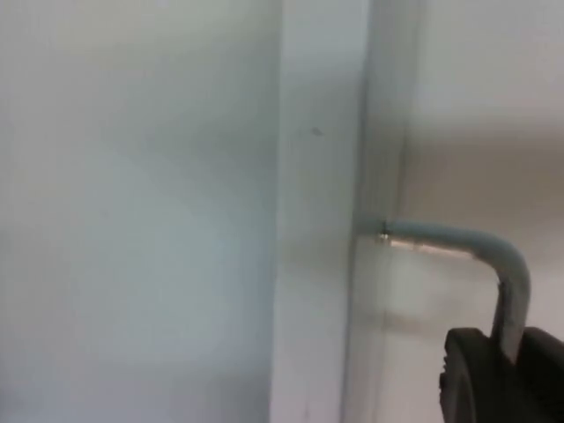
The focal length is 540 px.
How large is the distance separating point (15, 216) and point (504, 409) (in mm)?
178

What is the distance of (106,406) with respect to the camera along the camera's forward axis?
211 mm

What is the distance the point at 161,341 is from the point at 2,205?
0.077 metres

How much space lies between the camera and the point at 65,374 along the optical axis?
8.43 inches

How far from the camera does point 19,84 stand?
0.599 feet

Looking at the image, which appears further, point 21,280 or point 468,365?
point 21,280

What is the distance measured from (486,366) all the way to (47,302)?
0.166 meters

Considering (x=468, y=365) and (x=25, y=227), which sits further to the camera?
(x=25, y=227)

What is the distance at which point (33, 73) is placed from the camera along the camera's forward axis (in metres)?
0.179

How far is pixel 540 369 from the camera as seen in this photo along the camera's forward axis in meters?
0.107

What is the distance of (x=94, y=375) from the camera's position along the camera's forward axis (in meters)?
0.209

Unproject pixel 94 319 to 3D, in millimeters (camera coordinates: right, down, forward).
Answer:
(-70, 36, 200)

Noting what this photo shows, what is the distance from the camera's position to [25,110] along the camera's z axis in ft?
0.607

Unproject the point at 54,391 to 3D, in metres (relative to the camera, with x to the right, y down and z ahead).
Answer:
(-0.093, 0.068, 0.219)

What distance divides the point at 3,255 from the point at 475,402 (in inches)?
7.16

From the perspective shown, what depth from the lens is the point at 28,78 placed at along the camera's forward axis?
18.1 cm

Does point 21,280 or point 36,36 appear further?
point 21,280
